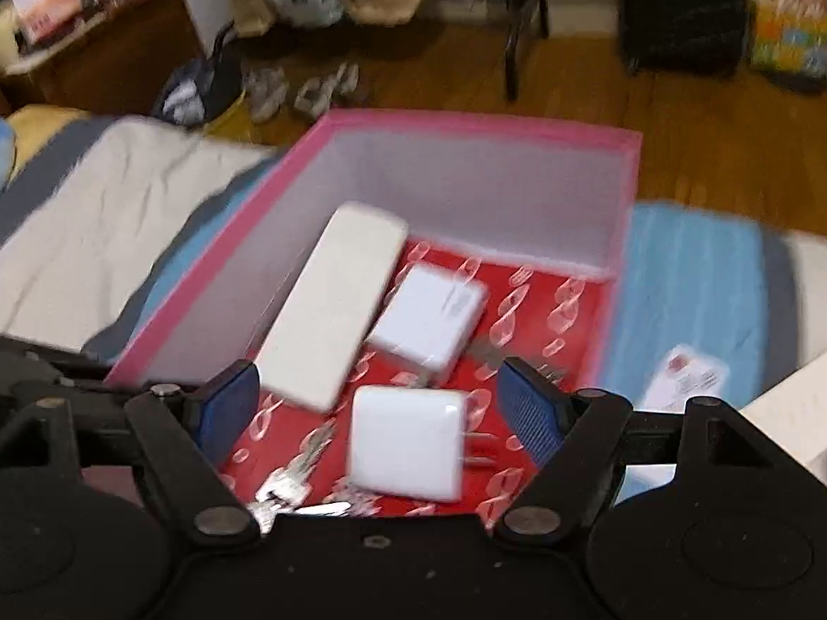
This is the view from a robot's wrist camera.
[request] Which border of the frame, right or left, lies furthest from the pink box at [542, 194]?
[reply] Left
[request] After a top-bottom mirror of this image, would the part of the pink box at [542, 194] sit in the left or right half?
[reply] Right
